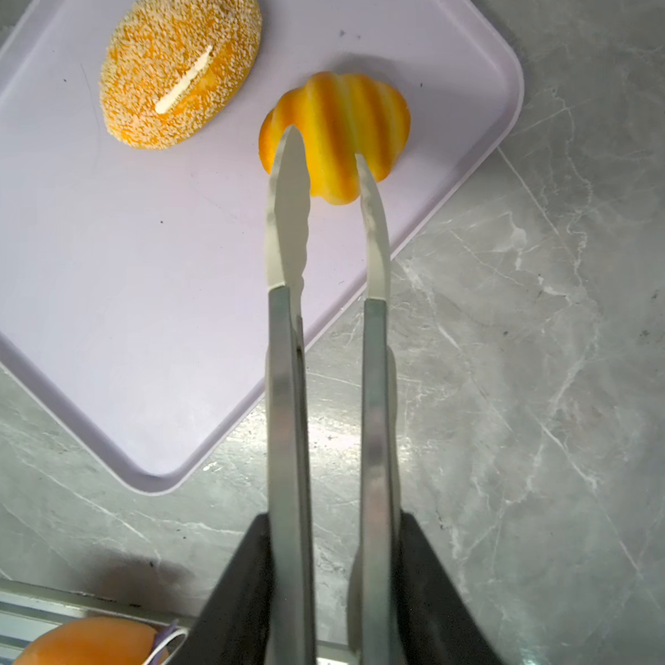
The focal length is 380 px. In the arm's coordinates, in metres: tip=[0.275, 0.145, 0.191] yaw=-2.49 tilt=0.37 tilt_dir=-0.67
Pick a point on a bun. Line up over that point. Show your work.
Bun: at (179, 68)
Going straight down, the gripper lands at: (328, 531)
Error right in the picture: about -0.093 m
Error up in the picture: about 0.164 m
Picture right, in the arm's axes = (cos(yaw), sin(yaw)) = (cos(-2.49), sin(-2.49)) = (-0.795, -0.606)
Picture up, in the arm's axes = (-sin(yaw), cos(yaw)) = (0.606, -0.795)
Move = error right * picture right + error up * picture up = -0.093 * (-0.795, -0.606) + 0.164 * (0.606, -0.795) = (0.173, -0.074) m
Target = tip + move = (0.275, 0.145) + (0.173, -0.074) = (0.448, 0.071) m
Distance to move = sqrt(0.173^2 + (-0.074)^2) = 0.188 m
Lined up already (within 0.02 m)? 0.188 >= 0.02, so no
